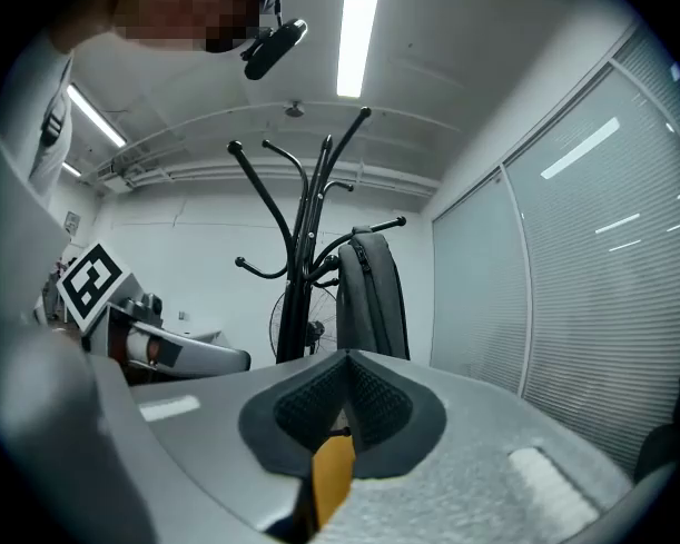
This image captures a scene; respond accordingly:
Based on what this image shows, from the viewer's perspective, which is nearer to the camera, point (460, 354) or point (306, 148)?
point (460, 354)

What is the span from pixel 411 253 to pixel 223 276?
2.29 metres

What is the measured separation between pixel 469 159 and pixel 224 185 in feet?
9.68

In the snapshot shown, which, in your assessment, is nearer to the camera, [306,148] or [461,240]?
[461,240]

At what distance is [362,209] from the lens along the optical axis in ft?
6.94

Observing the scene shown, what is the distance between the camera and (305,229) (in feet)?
1.06

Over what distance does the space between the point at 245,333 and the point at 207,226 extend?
57.86 inches

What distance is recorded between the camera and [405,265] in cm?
189.8

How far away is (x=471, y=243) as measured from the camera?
1.18m

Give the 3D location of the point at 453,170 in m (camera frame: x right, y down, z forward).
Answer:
(1.150, -1.039, 1.354)

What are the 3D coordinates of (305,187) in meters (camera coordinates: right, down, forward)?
(-0.078, -0.189, 0.350)

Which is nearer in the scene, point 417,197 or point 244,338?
point 244,338

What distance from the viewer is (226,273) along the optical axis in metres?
1.80

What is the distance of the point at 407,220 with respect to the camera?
2073 millimetres

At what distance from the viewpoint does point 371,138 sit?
1.72 meters

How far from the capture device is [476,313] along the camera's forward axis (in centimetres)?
105.3

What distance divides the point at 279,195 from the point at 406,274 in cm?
187.5
